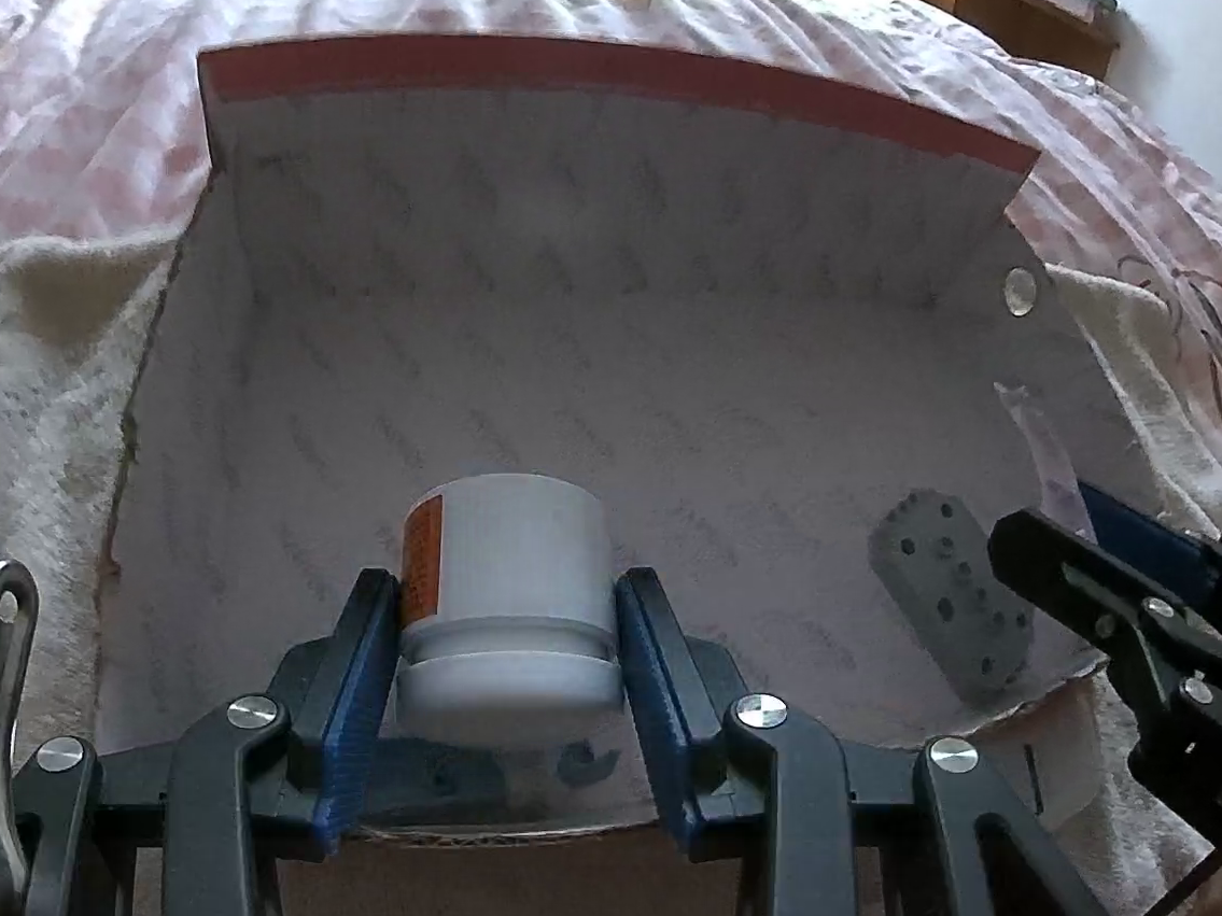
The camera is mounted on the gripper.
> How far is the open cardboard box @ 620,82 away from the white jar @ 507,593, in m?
0.134 m or so.
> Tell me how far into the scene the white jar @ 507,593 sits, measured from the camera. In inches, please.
The camera is 4.1 in from the white jar @ 507,593.
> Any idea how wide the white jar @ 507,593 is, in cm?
The white jar @ 507,593: about 3.6 cm.
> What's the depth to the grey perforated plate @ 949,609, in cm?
It's roughly 15.4 cm from the lens.
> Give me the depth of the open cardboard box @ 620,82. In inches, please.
It's 6.3 in away.
